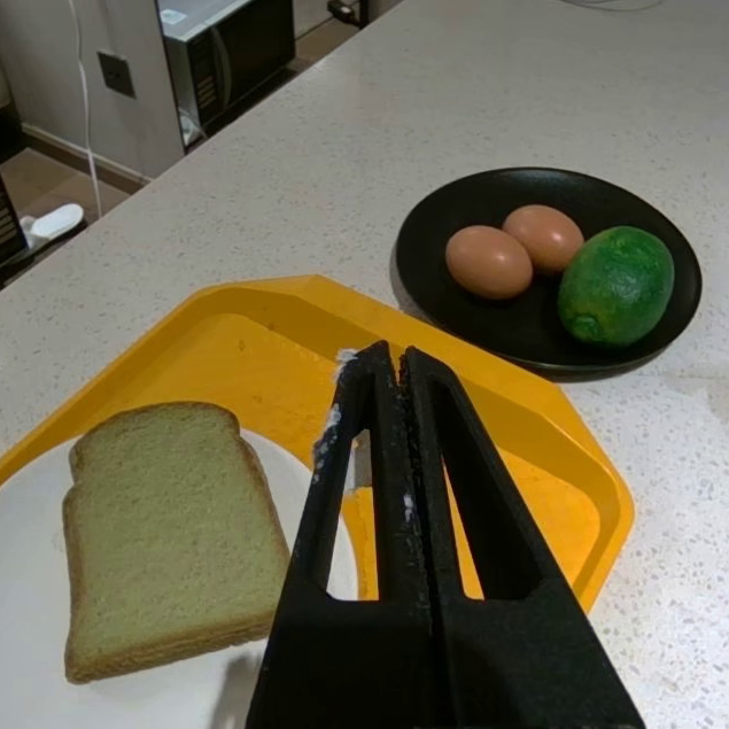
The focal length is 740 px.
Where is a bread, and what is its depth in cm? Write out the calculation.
Location: (175, 541)
Edges: (67, 555), (274, 509)
Size in the image = sqrt((274 - 67)**2 + (555 - 509)**2) = 212 px
True size ~ 10.1 cm
Distance from the camera = focal length * true size / size in the image = 740 * 10.1 / 212 = 35.3 cm
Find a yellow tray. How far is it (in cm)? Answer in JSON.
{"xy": [237, 351], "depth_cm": 46.4}
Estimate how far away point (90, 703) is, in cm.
32.2
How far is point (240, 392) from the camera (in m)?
0.44
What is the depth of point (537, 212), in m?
0.48
